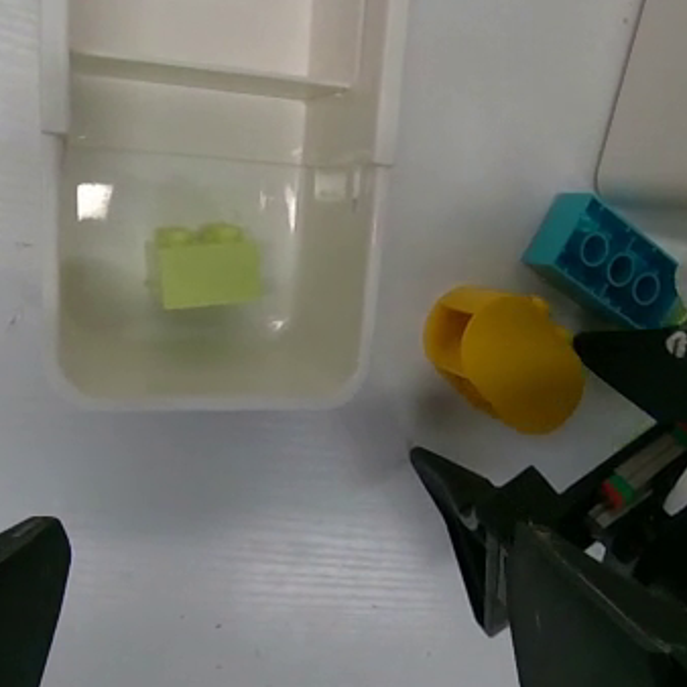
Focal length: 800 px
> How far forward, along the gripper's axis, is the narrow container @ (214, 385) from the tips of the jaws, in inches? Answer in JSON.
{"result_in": 3.7}
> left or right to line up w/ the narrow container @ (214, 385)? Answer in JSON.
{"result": "left"}
